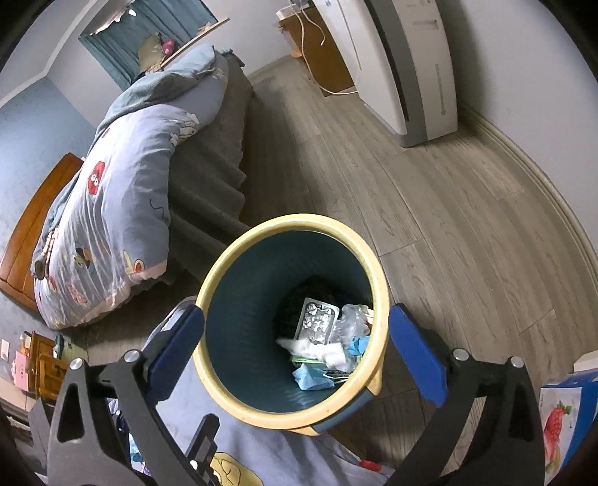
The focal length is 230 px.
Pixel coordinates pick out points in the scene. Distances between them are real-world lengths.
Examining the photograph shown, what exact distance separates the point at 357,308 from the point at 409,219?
27.9 cm

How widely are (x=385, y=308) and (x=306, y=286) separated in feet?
0.80

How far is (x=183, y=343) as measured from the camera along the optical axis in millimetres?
84

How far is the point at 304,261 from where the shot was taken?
0.37 meters

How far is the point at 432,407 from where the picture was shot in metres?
0.29

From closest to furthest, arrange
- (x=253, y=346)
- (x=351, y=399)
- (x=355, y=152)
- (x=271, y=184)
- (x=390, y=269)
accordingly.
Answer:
(x=351, y=399), (x=253, y=346), (x=390, y=269), (x=355, y=152), (x=271, y=184)

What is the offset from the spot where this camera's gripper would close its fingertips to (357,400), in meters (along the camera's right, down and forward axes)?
(0.052, 0.100, 0.033)

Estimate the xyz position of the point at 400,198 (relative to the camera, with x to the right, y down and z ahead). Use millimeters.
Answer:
(272, -121, 549)

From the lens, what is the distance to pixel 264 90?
162.7 cm

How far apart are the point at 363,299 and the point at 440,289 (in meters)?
0.18

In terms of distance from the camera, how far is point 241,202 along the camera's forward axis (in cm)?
60.4

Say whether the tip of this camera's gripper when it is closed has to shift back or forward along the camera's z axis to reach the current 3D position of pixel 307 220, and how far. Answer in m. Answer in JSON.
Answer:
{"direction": "forward", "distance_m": 0.157}

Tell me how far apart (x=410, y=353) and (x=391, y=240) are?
461 mm

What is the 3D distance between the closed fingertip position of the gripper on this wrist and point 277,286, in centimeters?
28.4

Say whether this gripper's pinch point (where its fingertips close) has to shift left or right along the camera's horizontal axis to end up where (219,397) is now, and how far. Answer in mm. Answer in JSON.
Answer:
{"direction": "left", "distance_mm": 91}

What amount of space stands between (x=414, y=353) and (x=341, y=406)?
0.412ft

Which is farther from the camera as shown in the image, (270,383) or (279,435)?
(270,383)

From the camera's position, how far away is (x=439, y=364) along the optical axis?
0.199 ft

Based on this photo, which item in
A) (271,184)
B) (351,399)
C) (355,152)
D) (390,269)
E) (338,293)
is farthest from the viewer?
(271,184)

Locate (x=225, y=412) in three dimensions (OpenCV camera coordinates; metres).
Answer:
(-0.092, 0.218, 0.230)

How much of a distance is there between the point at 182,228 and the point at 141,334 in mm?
700

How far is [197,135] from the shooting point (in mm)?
515

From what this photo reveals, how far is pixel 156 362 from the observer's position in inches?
2.47

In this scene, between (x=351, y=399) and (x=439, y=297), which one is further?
(x=439, y=297)

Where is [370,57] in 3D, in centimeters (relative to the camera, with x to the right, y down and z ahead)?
(19.8, -49.8, 43.3)

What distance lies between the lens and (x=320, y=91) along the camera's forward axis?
3.630 feet

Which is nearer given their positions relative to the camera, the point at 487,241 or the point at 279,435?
the point at 279,435
